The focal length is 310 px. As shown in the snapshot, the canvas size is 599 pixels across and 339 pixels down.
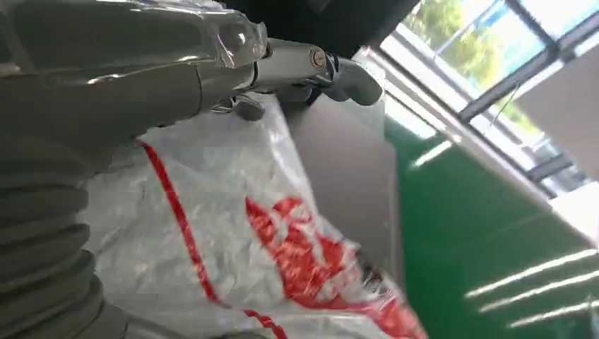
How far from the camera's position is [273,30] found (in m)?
0.350

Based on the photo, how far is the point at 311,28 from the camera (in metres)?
0.345

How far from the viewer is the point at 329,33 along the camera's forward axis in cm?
34.6
